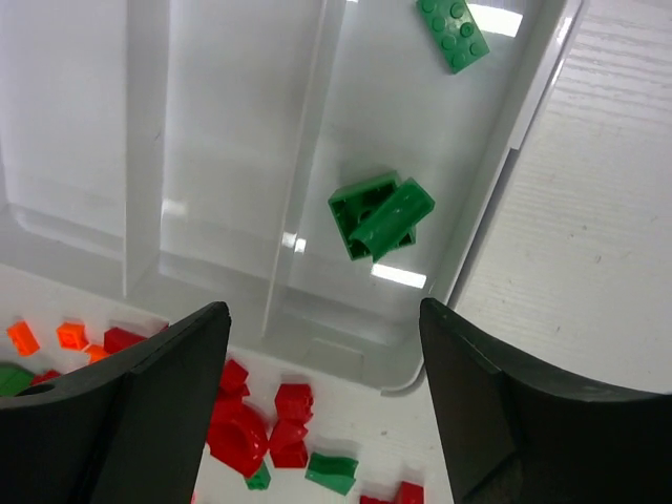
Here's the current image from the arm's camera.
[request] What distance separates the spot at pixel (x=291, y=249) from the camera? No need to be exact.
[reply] 0.22 metres
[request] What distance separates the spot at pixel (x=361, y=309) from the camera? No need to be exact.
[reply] 0.23 metres
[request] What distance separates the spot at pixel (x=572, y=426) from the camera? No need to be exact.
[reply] 0.05 metres
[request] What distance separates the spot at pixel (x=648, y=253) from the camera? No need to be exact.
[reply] 0.20 metres
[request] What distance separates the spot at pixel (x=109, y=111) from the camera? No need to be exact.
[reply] 0.21 metres
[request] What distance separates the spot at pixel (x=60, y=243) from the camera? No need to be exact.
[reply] 0.25 metres
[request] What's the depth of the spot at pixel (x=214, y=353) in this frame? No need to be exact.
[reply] 0.13 metres
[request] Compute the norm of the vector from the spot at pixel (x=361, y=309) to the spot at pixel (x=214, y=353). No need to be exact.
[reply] 0.12 metres
